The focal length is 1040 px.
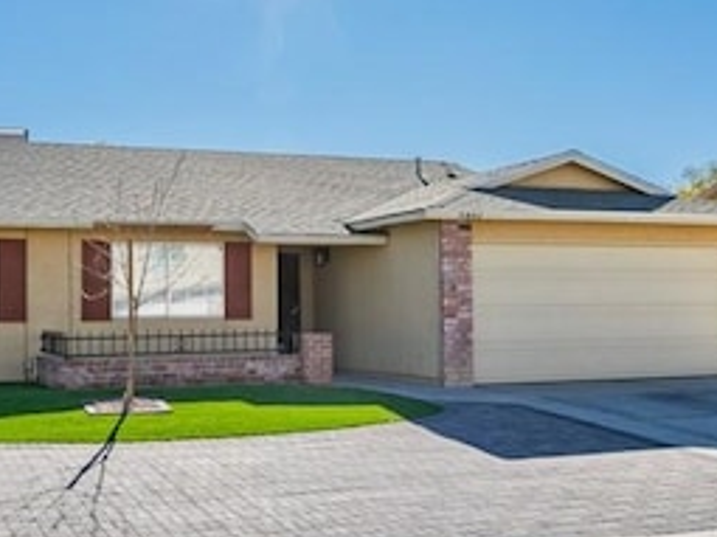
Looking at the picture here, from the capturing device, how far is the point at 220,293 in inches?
746

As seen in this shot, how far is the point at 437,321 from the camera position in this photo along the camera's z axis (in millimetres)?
17409

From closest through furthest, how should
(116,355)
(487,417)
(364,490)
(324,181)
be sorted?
(364,490), (487,417), (116,355), (324,181)

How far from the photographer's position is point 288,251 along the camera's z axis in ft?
73.0

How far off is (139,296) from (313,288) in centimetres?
513

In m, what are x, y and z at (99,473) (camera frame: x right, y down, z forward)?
(-2.51, 1.99, 9.84)

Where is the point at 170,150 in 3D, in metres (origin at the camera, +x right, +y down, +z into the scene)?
(-4.23, -2.63, 22.89)

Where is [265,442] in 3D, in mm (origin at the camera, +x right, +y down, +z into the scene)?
(-1062, 1973, 11636)

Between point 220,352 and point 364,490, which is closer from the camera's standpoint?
point 364,490

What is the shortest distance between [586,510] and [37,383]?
36.6 ft

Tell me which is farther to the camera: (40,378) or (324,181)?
(324,181)

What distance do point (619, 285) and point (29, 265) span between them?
1046 centimetres

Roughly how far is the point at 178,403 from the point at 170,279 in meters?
4.23

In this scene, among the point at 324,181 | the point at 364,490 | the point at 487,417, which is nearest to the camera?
the point at 364,490

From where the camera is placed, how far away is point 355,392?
1629 centimetres

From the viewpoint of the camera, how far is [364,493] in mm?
9207

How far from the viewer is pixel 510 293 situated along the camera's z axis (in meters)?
17.9

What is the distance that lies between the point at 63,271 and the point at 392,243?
599 centimetres

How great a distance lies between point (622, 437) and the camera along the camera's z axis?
12406 millimetres

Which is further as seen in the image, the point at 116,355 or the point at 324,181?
the point at 324,181

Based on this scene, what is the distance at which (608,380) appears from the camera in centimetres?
1838

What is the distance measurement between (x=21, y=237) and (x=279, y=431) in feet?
25.5

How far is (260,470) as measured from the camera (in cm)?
1008
